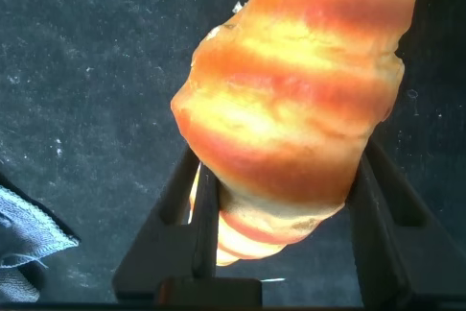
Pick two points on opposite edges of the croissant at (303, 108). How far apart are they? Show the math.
Physical size ~ 6.5 cm
Edge pixels: (194, 53), (367, 141)
Size in pixels = sqrt((367 - 194)**2 + (141 - 53)**2) = 194 px
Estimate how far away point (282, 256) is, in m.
0.188
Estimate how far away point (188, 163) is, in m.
0.113
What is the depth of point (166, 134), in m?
0.136
